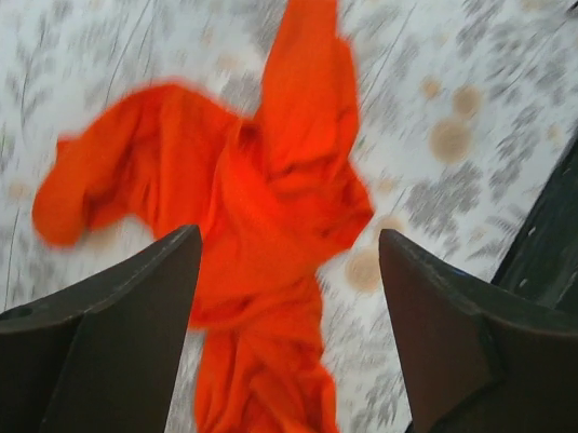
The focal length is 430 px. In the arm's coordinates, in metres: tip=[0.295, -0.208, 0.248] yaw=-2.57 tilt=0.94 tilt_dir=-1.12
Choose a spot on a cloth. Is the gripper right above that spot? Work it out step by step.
Cloth: at (268, 184)
Where the gripper would land: (253, 220)
Offset right in the image ≈ 0.013 m
Offset up in the image ≈ 0.028 m
Image right, in the arm's axes = (cos(yaw), sin(yaw)) = (cos(-2.57), sin(-2.57)) = (-0.841, -0.541)
Image up, in the arm's axes = (-sin(yaw), cos(yaw)) = (0.541, -0.841)
Move = offset right × image right + offset up × image up = 0.013 × (-0.841, -0.541) + 0.028 × (0.541, -0.841) = (0.004, -0.031) m
New position = tip + move = (0.295, -0.208) + (0.004, -0.031) = (0.299, -0.239) m
Length of the move = √(0.004² + (-0.031)²) = 0.031 m
Lined up (within 0.02 m)? 0.031 ≥ 0.02, so no
